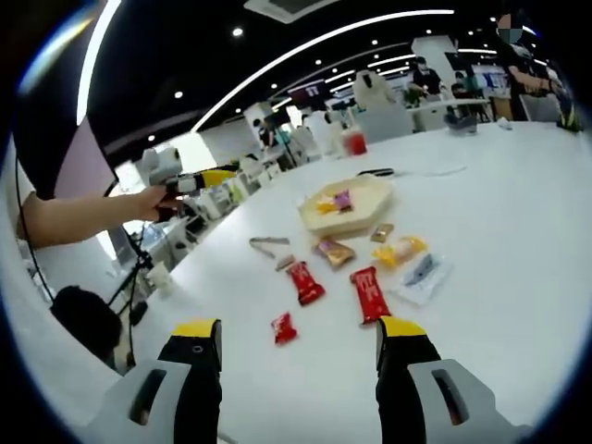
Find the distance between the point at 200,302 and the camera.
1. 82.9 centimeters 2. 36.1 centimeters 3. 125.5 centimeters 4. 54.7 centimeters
2. 36.1 centimeters
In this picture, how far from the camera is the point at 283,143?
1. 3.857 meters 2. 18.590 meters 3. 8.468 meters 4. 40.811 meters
1. 3.857 meters
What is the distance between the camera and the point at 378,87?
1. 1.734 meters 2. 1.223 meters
1. 1.734 meters
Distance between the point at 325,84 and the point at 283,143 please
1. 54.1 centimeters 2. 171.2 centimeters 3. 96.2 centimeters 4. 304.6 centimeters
2. 171.2 centimeters
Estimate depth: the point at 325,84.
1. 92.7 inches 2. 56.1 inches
1. 92.7 inches
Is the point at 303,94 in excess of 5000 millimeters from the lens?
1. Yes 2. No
2. No
